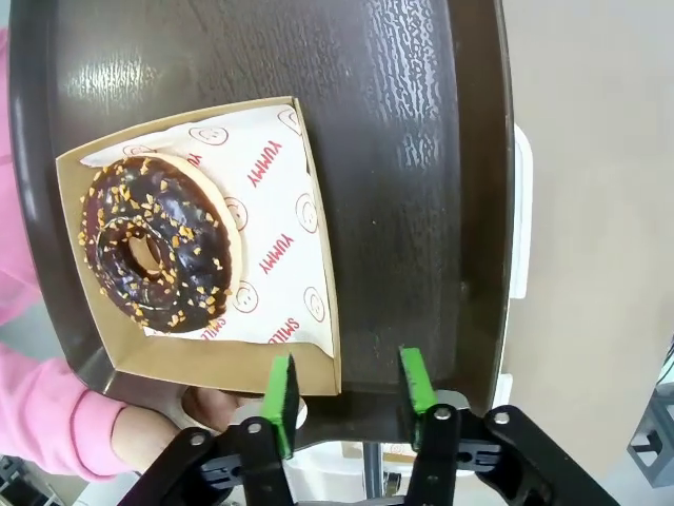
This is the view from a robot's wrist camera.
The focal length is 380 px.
Which is at a greater distance from the camera, the surface at x=511, y=337 or the surface at x=499, y=444?
the surface at x=511, y=337
Estimate the camera's range to the surface at x=514, y=313. Roughly is fine.
39 cm
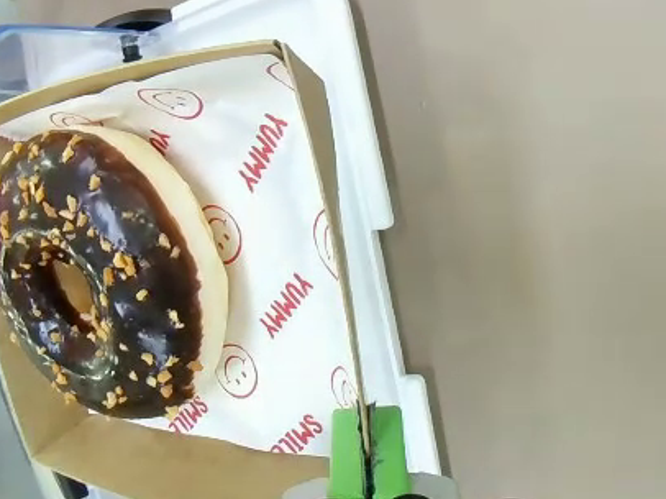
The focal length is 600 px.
Which is at a greater distance from the camera, the surface at x=368, y=373 or the chocolate donut at x=97, y=273?
the surface at x=368, y=373
Estimate the camera's range to the surface at x=469, y=383. Roughly is fine.
39 cm
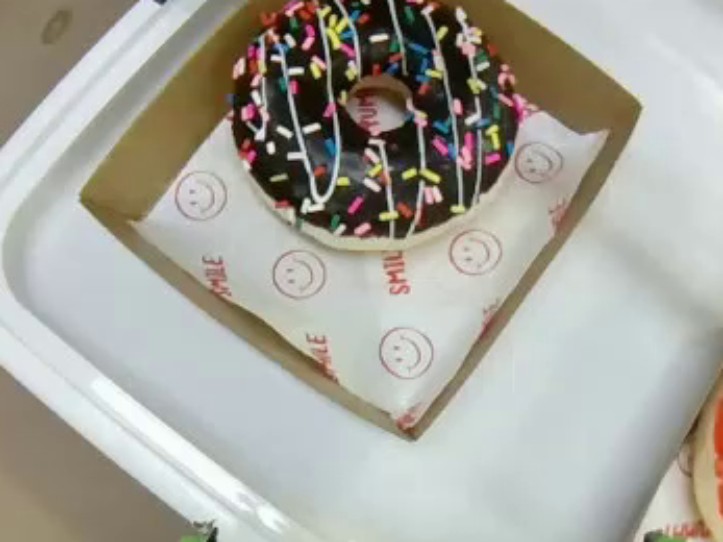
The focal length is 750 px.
Estimate the camera's range to the surface at x=44, y=499. Roughly is fine.
23 cm
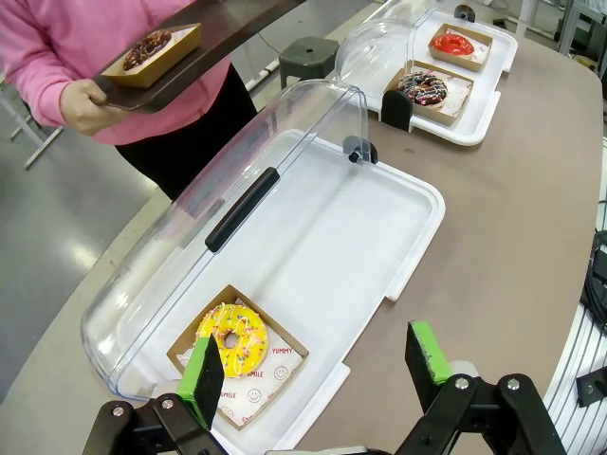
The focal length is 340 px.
Estimate the camera's range to the yellow donut at x=232, y=337. Roughly is fine.
42 cm
